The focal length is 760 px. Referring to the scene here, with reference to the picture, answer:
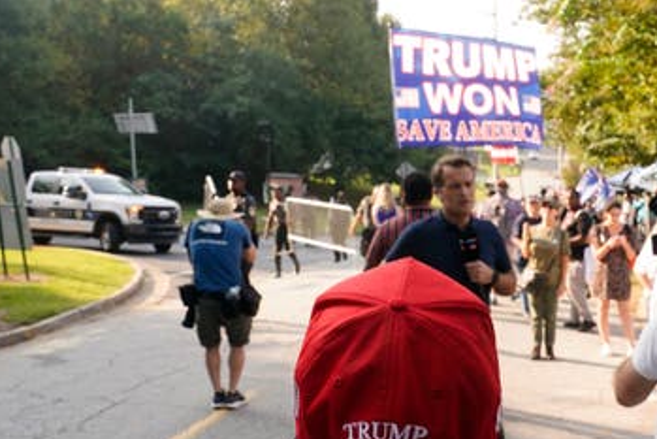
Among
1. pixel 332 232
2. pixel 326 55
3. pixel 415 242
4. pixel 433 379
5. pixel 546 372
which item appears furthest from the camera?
pixel 326 55

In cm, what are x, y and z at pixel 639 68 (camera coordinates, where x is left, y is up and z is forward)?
(-290, 141, 688)

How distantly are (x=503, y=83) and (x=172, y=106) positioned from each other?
3440 cm

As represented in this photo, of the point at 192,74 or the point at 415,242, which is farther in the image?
the point at 192,74

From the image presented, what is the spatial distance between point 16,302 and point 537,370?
8078 mm

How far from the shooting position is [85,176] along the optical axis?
23.0m

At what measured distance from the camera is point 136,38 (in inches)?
1875

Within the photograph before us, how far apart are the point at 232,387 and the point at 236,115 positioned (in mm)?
39801

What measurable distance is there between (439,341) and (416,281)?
0.12 metres

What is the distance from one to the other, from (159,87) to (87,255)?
28283mm

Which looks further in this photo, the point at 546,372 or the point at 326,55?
the point at 326,55

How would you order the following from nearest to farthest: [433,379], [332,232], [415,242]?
1. [433,379]
2. [415,242]
3. [332,232]

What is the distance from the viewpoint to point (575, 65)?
840 centimetres

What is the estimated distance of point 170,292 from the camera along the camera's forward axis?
14557mm

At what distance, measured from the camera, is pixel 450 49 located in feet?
43.3

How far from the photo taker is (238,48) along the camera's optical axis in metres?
49.4

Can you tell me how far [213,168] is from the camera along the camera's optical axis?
4733 cm

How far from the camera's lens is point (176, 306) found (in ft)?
41.9

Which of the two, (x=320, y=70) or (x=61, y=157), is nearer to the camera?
(x=61, y=157)

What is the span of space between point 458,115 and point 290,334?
5402mm

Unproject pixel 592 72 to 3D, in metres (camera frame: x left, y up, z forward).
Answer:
(-2.72, 1.52, 7.67)

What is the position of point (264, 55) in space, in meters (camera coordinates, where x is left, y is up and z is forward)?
(3.74, 9.92, 48.17)

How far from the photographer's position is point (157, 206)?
21.9 meters
